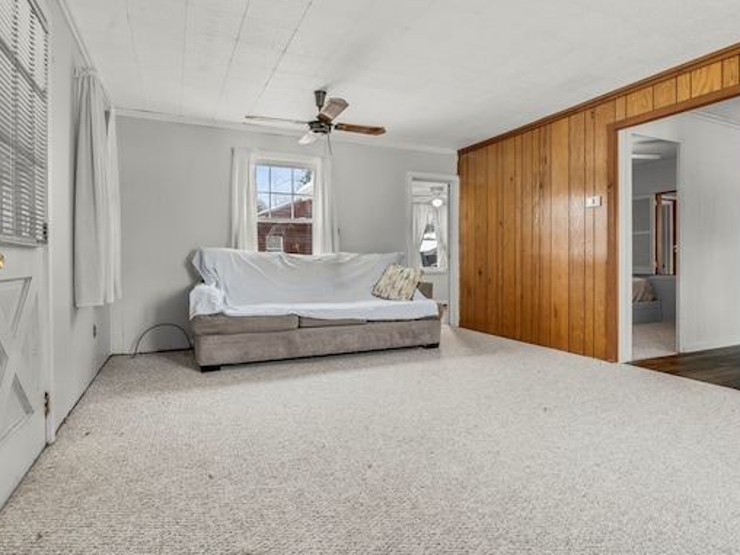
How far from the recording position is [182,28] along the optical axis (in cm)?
289

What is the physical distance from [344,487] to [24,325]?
4.81 feet

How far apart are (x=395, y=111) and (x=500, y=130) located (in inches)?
54.5

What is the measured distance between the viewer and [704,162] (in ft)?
15.2

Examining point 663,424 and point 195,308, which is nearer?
point 663,424

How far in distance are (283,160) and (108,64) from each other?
6.69 feet

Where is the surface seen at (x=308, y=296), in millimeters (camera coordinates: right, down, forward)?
(-654, 199, 4893)

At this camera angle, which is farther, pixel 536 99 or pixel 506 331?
pixel 506 331

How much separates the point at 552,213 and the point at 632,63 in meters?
1.59

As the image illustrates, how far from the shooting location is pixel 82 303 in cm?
278

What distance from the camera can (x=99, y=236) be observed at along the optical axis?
287cm

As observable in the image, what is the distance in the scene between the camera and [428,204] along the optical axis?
31.2 feet

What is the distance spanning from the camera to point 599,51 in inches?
124

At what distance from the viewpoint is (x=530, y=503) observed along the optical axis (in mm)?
1679

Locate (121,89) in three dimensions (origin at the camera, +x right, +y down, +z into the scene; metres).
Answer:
(-2.14, -1.62, 3.99)

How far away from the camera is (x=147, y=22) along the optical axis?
2822mm

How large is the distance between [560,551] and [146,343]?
433cm

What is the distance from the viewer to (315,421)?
2579 millimetres

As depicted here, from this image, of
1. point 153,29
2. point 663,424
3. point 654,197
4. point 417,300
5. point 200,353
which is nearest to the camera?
point 663,424

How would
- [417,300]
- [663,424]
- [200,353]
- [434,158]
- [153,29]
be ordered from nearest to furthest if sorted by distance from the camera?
1. [663,424]
2. [153,29]
3. [200,353]
4. [417,300]
5. [434,158]

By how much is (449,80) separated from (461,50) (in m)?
0.58

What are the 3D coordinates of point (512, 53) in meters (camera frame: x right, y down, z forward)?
(1.01, -1.59, 3.19)

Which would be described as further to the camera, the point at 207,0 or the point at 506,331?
the point at 506,331
